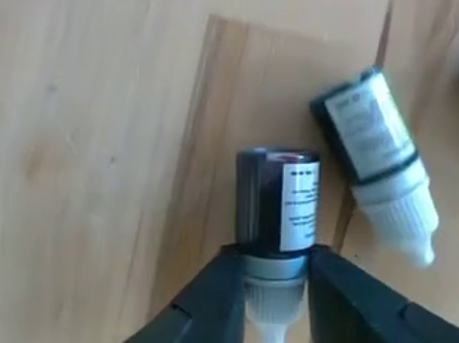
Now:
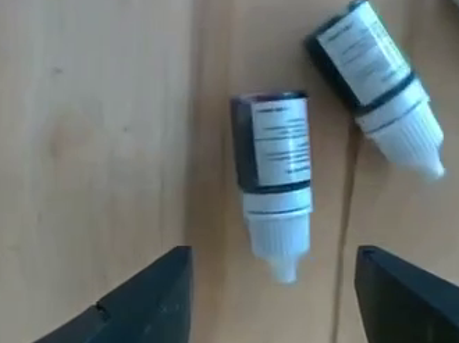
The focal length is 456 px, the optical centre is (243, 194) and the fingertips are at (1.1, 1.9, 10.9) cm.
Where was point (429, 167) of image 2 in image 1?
[419, 252]
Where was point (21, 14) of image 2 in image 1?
[25, 22]
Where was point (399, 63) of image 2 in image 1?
[404, 141]
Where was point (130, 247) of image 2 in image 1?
[93, 293]
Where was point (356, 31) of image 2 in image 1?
[365, 102]
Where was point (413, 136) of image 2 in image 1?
[408, 218]
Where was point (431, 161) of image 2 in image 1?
[423, 247]
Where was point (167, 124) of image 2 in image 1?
[155, 164]
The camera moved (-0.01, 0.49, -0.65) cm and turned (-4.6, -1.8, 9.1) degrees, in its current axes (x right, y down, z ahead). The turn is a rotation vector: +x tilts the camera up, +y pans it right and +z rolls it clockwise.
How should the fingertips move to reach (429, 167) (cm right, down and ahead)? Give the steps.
Match in image 1: (419, 252)
Lens distortion: small
With the camera's turn undone = (419, 252) rotated by (4.6, 1.8, -9.1) degrees = (439, 186)
Disparity in y = 186 - 167 = 19 px
Pixels from centre = 186 - 194 = -8 px
Depth = (focal length * move down - pixels from centre * move ahead) / disparity = (456 * 0.49 - (-8) * (-0.65)) / 19 = (223.44 - 5.2) / 19 = 218.24 / 19 = 11.5 cm
Right of the camera = (x - centre x) * depth / focal length = (429 - 243) * 11.5 / 456 = 4.7 cm
Down from the camera = (y - centre y) * depth / focal length = (167 - 194) * 11.5 / 456 = -0.7 cm
Offset = (right, down, depth) - fingertips = (4.7, -0.7, 11.5) - (1.1, 1.9, 10.9) = (3.6, -2.6, 0.6) cm
Between the fingers? no
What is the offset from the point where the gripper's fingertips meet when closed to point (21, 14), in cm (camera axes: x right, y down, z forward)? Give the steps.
Match in image 1: (25, 22)
Lens distortion: small
With the camera's turn undone = (25, 22) rotated by (4.6, 1.8, -9.1) degrees = (8, 19)
Disparity in x = 8 - 21 = -13 px
Pixels from centre = 8 - 243 = -235 px
Depth = (focal length * move right - pixels from centre * move ahead) / disparity = (456 * (-0.01) - (-235) * (-0.65)) / (-13) = (-4.56 - 152.75) / (-13) = -157.31 / (-13) = 12.1 cm
Right of the camera = (x - centre x) * depth / focal length = (21 - 243) * 12.1 / 456 = -5.9 cm
Down from the camera = (y - centre y) * depth / focal length = (14 - 194) * 12.1 / 456 = -4.8 cm
Offset = (right, down, depth) - fingertips = (-5.9, -4.8, 12.1) - (1.1, 1.9, 10.9) = (-7.0, -6.7, 1.2) cm
Between the fingers? no
